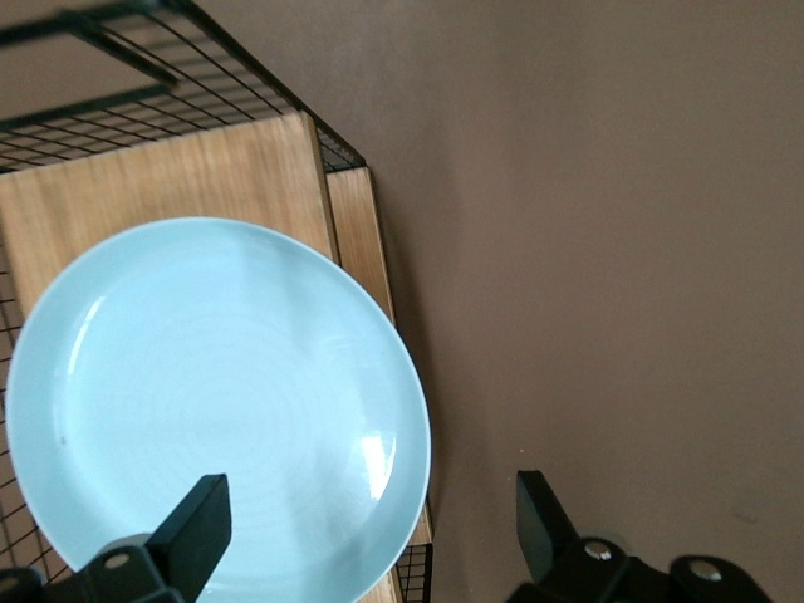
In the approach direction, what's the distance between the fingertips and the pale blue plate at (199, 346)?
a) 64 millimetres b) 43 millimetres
b
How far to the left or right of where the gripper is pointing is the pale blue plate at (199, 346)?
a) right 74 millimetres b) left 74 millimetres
b
